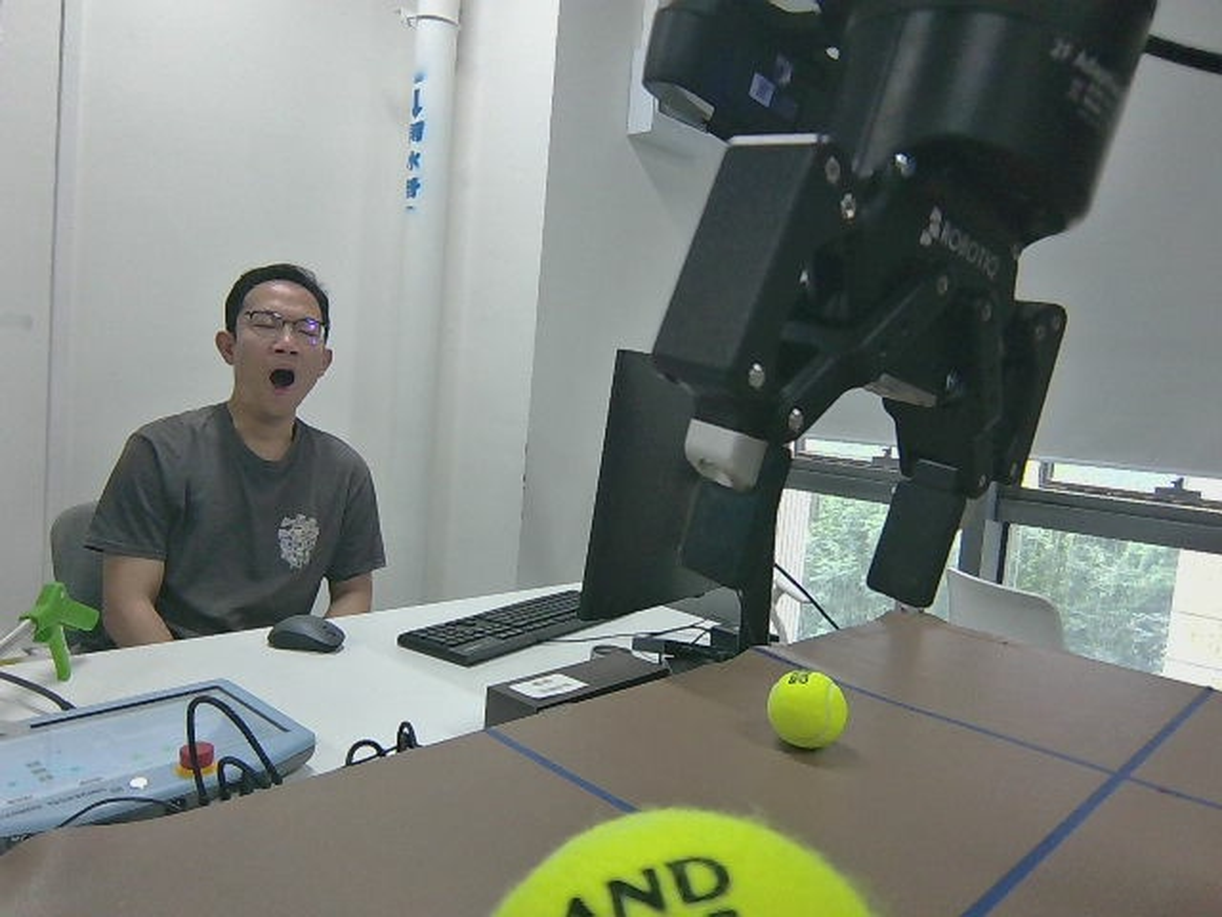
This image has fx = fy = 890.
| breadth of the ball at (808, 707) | 6.8 cm |
